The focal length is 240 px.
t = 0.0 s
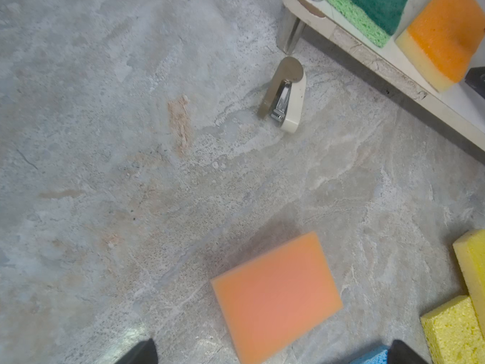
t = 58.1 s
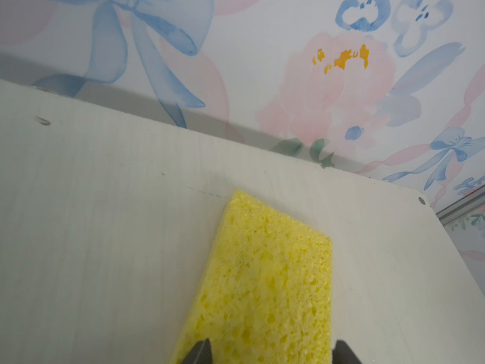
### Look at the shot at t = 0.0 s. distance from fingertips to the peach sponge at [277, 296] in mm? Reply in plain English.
The gap from the gripper tips to the peach sponge at [277, 296] is around 106 millimeters.

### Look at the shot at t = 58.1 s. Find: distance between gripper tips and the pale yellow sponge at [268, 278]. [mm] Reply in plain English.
The straight-line distance between the gripper tips and the pale yellow sponge at [268, 278] is 40 millimeters.

